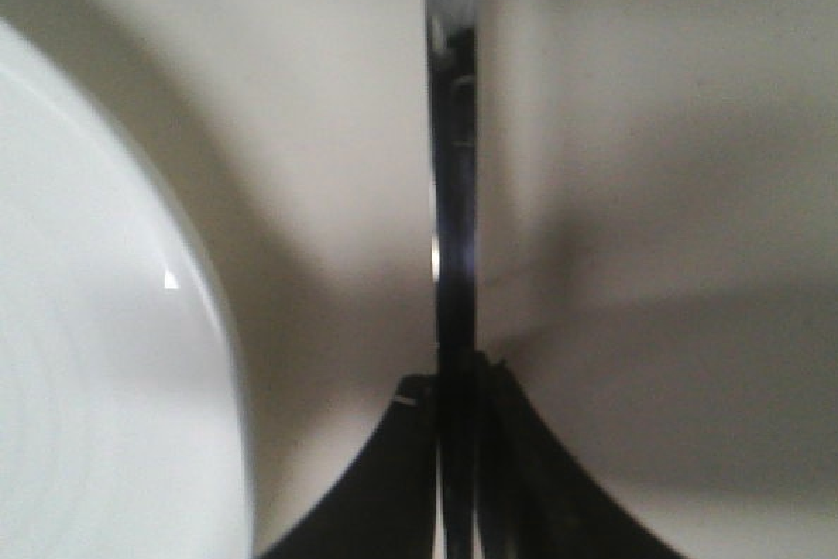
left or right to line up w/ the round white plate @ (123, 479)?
left
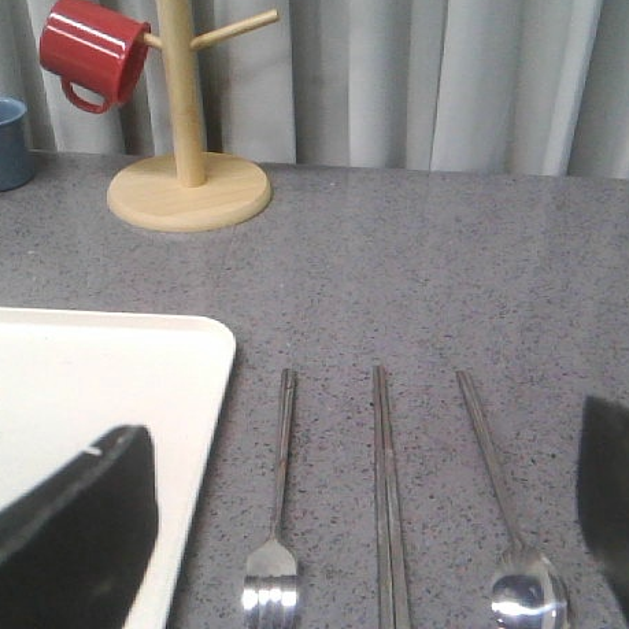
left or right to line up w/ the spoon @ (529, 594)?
right
